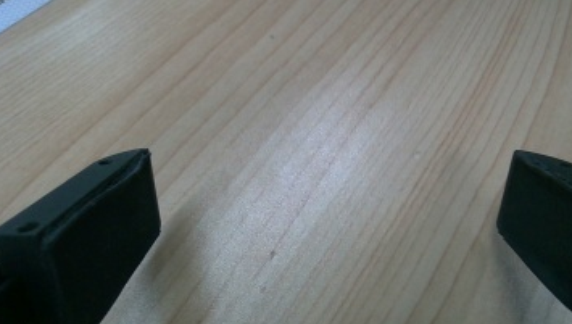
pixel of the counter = (303, 94)
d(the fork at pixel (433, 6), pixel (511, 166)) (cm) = No fork in this image
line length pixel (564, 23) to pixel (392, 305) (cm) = 13.7
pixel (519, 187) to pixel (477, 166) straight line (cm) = 3.5
